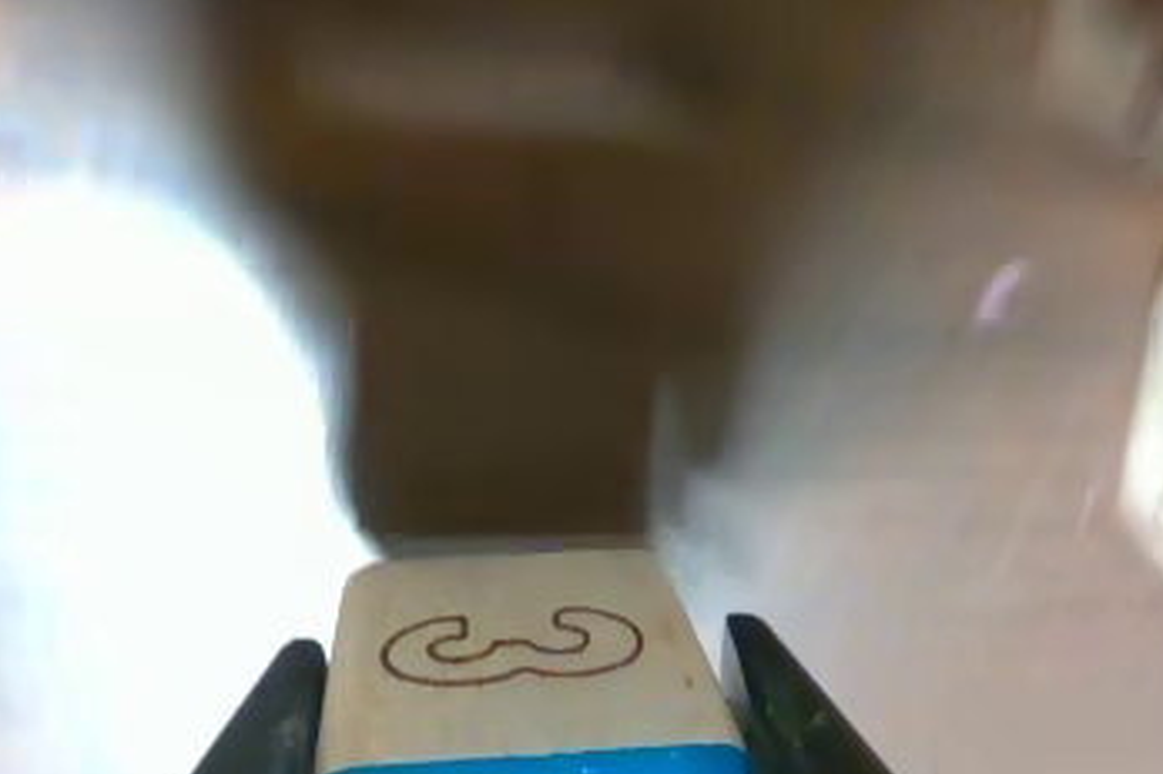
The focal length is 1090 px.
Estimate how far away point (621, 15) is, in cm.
8.5
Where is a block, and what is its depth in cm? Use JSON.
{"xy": [527, 752], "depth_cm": 7.5}
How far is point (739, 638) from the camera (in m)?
0.09
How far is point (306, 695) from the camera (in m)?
0.08
